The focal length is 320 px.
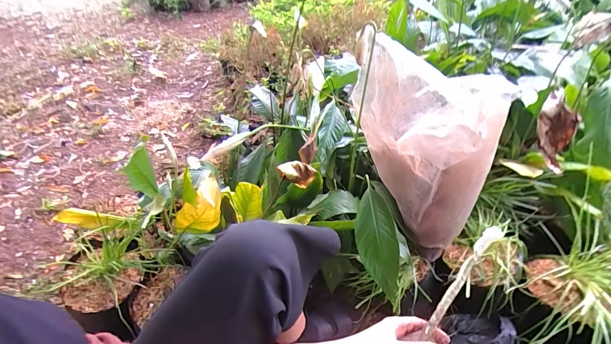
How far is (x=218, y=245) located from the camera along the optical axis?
0.39 metres

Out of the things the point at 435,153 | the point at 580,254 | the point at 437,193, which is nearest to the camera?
the point at 435,153

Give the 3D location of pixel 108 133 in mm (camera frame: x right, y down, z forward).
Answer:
(-896, -174, 1440)

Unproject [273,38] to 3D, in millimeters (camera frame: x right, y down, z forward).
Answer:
(-147, -610, 1446)

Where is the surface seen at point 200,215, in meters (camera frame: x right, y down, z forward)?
(-0.198, 0.081, 0.599)

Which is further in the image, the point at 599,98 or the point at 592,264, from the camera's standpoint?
the point at 599,98

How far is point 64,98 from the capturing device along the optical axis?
5.720ft

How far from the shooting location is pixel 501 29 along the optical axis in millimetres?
1122

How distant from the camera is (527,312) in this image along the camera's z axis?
612 mm

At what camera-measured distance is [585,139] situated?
680 millimetres

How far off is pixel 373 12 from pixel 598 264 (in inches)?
51.92

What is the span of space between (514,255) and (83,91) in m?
2.14

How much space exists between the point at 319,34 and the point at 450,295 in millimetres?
1395

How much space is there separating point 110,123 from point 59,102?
1.564 feet

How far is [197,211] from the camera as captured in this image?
59.2cm

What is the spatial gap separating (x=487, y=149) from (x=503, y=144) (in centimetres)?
32.6

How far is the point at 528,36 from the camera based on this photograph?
107.7 cm

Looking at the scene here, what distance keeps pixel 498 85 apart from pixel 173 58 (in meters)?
2.25

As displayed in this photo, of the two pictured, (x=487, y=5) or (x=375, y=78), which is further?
(x=487, y=5)

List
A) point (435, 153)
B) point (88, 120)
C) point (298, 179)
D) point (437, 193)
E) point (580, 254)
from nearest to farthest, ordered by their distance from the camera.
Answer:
point (435, 153) < point (298, 179) < point (437, 193) < point (580, 254) < point (88, 120)

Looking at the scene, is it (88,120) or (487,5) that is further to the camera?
(88,120)

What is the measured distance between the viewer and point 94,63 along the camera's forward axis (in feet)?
7.54

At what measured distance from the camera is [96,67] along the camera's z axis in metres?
2.24
